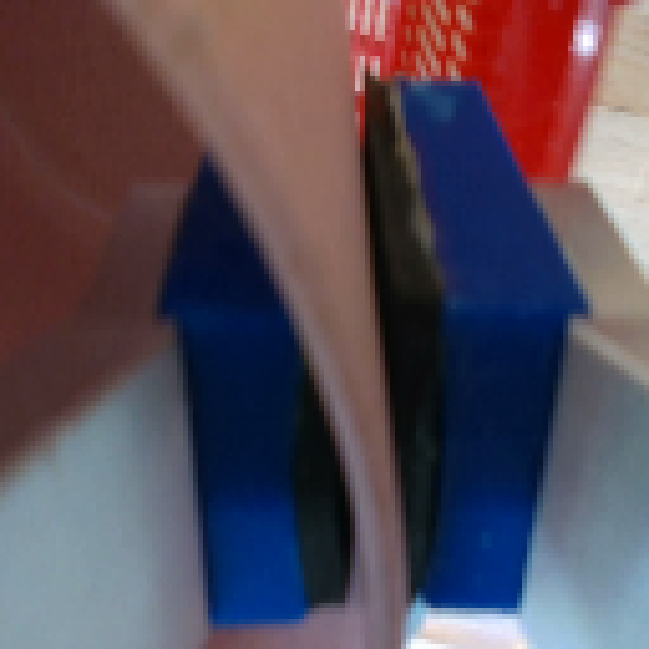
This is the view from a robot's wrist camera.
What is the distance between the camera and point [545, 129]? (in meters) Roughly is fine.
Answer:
It's 0.32 meters away.
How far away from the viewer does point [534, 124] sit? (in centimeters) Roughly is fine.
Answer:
The depth is 32 centimeters.
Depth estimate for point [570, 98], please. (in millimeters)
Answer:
Roughly 309 millimeters.
